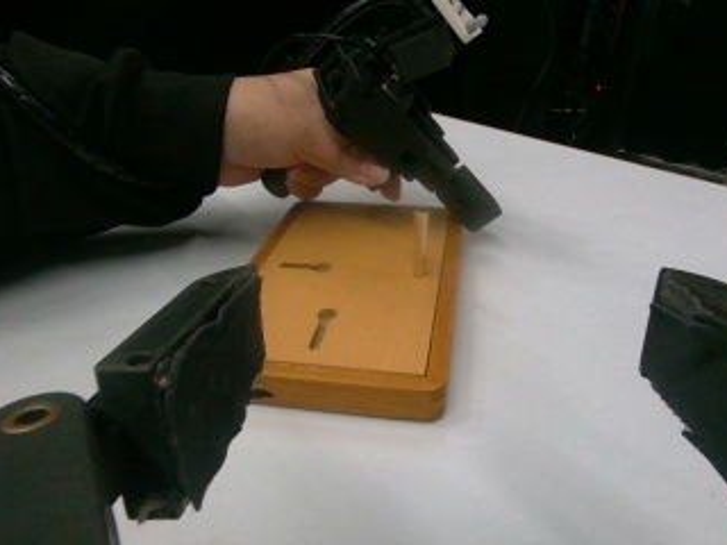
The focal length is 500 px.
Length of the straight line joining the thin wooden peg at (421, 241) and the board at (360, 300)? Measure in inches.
1.9 inches
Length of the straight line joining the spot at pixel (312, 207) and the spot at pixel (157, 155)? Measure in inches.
4.1 inches
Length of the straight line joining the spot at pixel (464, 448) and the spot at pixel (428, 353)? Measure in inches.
1.7 inches
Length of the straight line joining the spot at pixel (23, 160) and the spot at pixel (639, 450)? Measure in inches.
13.1 inches
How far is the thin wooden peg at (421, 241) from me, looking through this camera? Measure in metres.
0.271 metres
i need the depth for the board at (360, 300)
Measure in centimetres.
25.6 centimetres
